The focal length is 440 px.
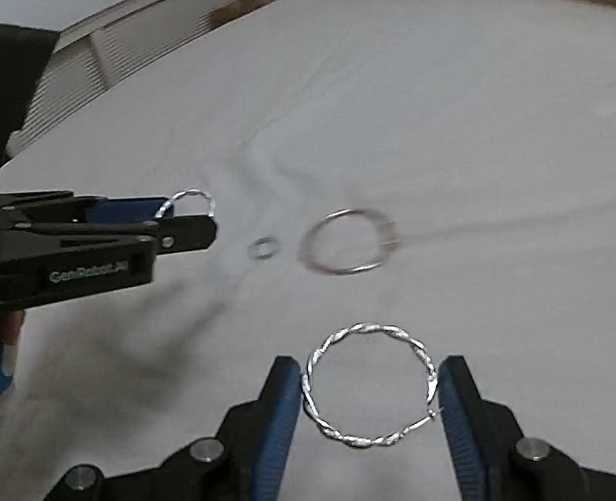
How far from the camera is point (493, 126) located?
0.412 m

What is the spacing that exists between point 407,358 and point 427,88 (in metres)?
0.388

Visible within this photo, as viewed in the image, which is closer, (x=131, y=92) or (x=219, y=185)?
(x=219, y=185)

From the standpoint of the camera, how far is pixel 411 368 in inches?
9.31

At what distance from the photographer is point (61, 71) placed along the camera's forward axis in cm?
124.1

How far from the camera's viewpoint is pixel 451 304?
262 mm

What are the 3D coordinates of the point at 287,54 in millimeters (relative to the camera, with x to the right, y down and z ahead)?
(-44, -345, 713)

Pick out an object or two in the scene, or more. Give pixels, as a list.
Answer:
- plain hoop [352, 242]
- small ring [262, 246]

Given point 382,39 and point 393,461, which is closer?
point 393,461

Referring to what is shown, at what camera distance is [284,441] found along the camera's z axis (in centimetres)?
9.3

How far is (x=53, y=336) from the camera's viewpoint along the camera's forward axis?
12.42 inches

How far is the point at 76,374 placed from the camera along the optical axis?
11.08 inches

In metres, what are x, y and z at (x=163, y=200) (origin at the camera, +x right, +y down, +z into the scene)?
(-0.089, -0.030, 0.255)

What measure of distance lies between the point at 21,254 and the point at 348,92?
481 millimetres

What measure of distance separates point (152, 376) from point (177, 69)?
2.369 feet

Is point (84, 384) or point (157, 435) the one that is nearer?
point (157, 435)

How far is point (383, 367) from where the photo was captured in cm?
24.0

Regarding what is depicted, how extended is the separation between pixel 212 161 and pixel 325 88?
0.196 metres
